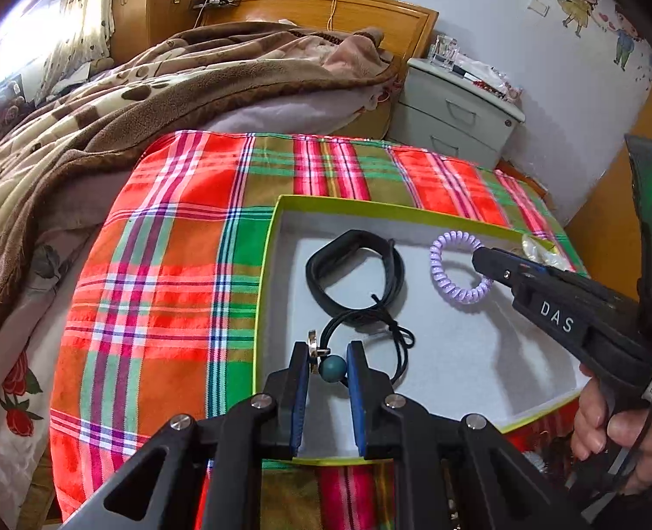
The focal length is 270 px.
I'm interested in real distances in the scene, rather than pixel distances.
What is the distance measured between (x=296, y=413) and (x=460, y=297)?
0.461 feet

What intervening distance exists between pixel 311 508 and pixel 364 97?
0.75m

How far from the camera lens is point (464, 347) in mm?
153

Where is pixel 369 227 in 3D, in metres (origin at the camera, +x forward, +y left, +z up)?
(0.187, -0.031, 0.027)

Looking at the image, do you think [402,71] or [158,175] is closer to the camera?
[158,175]

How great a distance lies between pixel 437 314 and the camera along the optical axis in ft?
0.54

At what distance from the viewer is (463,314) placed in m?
0.17

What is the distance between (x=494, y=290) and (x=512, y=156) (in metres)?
1.03

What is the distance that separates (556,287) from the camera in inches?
3.33

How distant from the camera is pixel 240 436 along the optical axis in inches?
2.26

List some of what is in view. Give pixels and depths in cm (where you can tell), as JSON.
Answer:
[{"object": "black wristband", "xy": [352, 268], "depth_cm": 17.7}, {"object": "lilac spiral hair tie", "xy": [443, 265]}, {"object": "brown blanket", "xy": [156, 82], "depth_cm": 45.8}, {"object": "teal bead", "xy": [334, 367], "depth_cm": 11.6}, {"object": "plaid cloth", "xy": [165, 286], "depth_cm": 14.6}]

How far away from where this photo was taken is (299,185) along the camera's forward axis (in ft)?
0.73

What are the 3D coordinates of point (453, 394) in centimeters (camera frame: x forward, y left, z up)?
(13.3, -7.7, -7.6)

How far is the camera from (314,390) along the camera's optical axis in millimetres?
126

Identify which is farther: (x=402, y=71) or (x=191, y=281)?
(x=402, y=71)

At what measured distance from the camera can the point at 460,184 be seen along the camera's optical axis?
0.28m

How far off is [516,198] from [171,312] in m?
0.42

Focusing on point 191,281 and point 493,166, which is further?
point 493,166
